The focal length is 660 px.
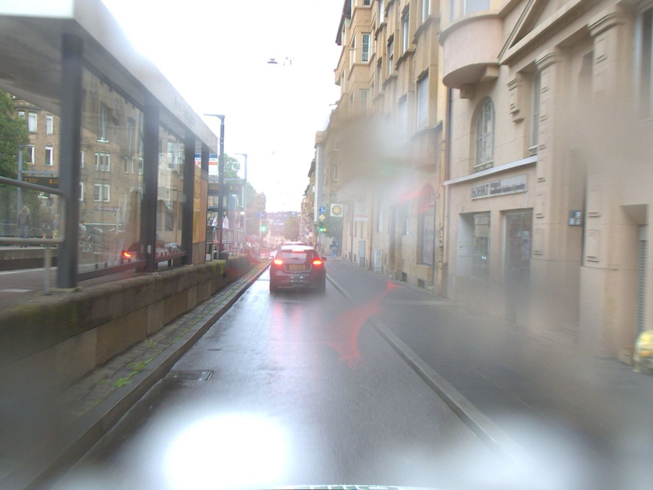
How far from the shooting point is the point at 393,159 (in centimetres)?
2798

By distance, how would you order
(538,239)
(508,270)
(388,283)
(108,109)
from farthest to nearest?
(388,283), (508,270), (538,239), (108,109)

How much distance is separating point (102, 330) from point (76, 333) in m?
1.16

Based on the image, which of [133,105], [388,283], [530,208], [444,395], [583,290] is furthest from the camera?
[388,283]

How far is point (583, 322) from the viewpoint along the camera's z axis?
34.2 ft

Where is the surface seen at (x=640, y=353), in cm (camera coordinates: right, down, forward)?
(385, 127, 819)

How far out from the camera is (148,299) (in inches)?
338

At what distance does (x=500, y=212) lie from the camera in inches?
554

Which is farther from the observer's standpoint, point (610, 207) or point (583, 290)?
point (583, 290)

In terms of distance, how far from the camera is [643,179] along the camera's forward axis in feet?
27.6

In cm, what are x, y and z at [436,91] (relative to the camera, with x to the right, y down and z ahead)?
(335, -448, 2020)

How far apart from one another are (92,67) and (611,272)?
22.9 ft

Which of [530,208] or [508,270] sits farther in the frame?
[508,270]

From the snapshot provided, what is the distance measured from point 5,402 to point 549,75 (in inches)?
380

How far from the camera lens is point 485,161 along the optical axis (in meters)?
15.9

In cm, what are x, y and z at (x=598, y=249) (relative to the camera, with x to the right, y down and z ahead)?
(374, 6, 913)

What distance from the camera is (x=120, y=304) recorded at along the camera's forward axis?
23.5 feet

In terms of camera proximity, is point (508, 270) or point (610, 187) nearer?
point (610, 187)

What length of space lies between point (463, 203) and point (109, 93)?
38.1 ft

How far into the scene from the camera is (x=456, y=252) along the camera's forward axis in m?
17.9

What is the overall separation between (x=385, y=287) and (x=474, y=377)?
47.0 feet

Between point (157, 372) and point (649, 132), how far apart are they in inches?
258

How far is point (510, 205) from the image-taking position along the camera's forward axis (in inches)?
532
